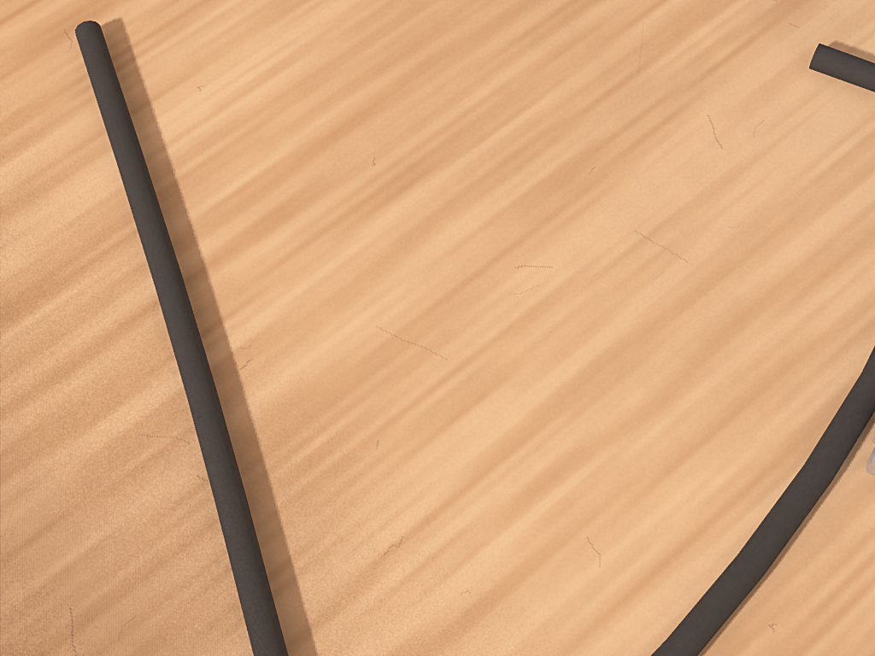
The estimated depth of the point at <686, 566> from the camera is 314 millimetres.
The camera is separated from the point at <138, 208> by 355 millimetres.
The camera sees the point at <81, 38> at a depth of 382 millimetres.
